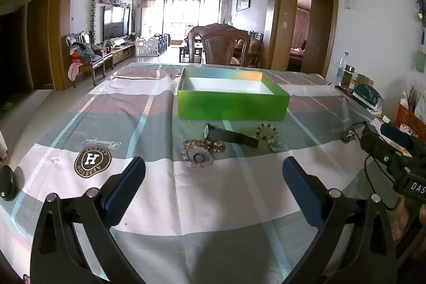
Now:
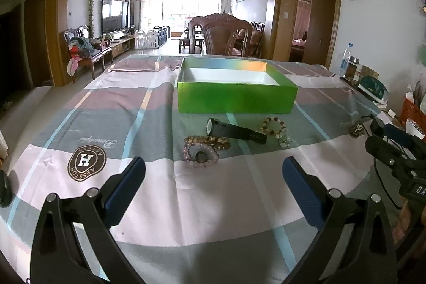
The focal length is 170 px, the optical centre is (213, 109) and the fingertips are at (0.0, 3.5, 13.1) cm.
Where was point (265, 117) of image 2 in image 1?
[258, 124]
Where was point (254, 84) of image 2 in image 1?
[250, 93]
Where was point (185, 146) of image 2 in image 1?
[184, 148]
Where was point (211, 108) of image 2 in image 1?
[208, 115]
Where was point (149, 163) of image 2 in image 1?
[150, 163]
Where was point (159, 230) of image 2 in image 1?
[160, 224]
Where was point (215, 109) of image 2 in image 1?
[212, 116]
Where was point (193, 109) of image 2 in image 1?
[191, 116]
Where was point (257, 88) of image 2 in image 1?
[252, 97]
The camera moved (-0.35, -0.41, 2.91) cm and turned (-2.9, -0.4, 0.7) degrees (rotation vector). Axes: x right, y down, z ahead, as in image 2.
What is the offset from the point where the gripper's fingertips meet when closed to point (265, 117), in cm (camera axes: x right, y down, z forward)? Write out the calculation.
Same point in image 1: (258, 124)
Lens distortion: small
Without the rotation = (258, 124) rotated by (2.9, 0.4, -0.7) degrees = (259, 115)
Shift in x = 259 - 265 = -6 px, too small to triangulate
Depth by eye ≈ 37.1 cm
Right of the camera ≈ 11.9 cm
Down from the camera ≈ 2.0 cm
Offset = (right, down, depth) - fingertips = (11.9, 2.0, 37.1) - (0.0, 3.5, 13.1) = (11.9, -1.5, 24.0) cm
Between the fingers? no
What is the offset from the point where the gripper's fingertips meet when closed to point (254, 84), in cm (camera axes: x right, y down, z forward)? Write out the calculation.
Same point in image 1: (250, 93)
Lens distortion: small
Without the rotation = (250, 93) rotated by (2.9, 0.4, -0.7) degrees = (251, 84)
Shift in x = 251 - 254 = -3 px, too small to triangulate
Depth by eye ≈ 34.2 cm
Right of the camera ≈ 8.6 cm
Down from the camera ≈ -5.0 cm
Offset = (right, down, depth) - fingertips = (8.6, -5.0, 34.2) - (0.0, 3.5, 13.1) = (8.6, -8.5, 21.1) cm
Between the fingers? no
